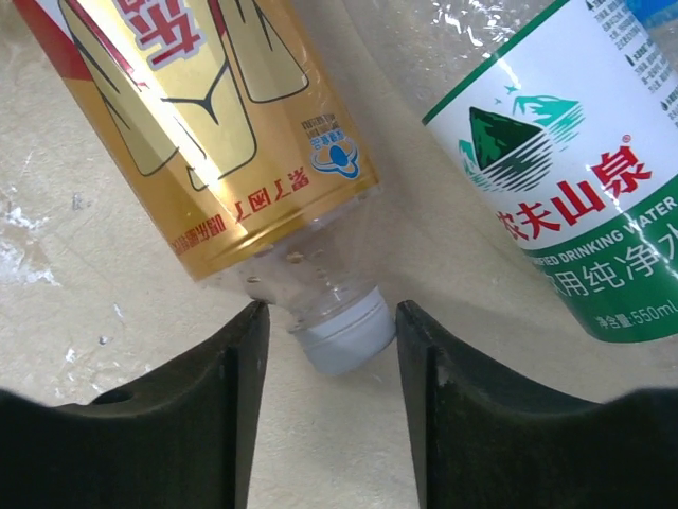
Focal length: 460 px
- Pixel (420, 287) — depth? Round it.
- 18 cm
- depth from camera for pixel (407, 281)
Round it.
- 18 cm
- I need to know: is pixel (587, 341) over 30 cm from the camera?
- No
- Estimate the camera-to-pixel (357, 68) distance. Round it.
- 17 cm
